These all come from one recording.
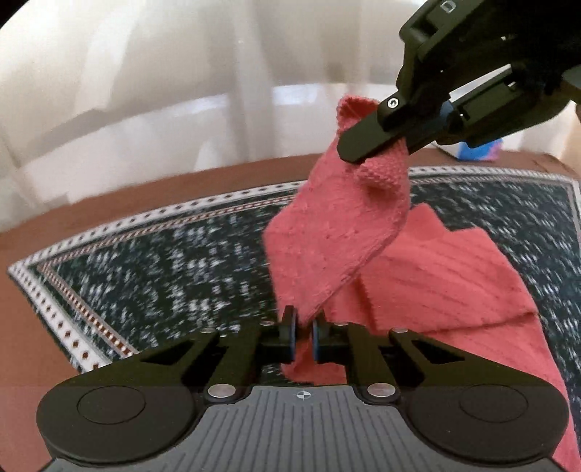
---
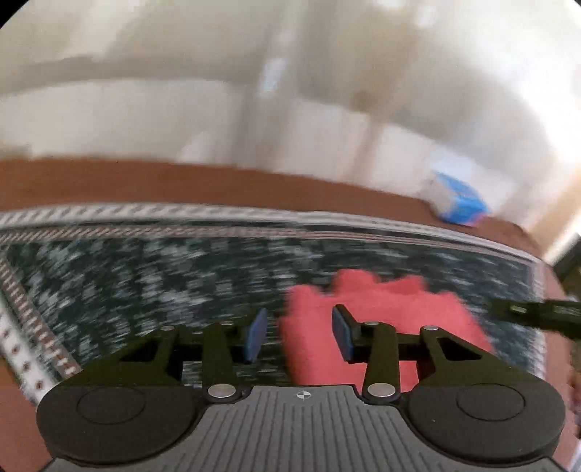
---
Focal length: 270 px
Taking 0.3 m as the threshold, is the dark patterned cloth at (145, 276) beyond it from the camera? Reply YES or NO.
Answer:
NO
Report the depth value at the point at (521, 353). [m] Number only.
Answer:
0.289
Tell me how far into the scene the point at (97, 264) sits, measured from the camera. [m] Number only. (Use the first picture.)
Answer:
0.246
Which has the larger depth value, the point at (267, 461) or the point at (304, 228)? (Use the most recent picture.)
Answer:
point at (304, 228)
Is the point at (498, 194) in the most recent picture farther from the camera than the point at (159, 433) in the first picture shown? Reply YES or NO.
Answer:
YES
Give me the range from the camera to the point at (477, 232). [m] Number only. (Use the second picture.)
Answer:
0.479
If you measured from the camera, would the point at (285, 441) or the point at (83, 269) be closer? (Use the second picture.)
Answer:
point at (285, 441)
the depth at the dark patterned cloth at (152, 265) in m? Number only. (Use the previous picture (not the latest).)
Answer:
0.247
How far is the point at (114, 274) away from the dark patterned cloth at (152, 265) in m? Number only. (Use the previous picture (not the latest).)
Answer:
0.048
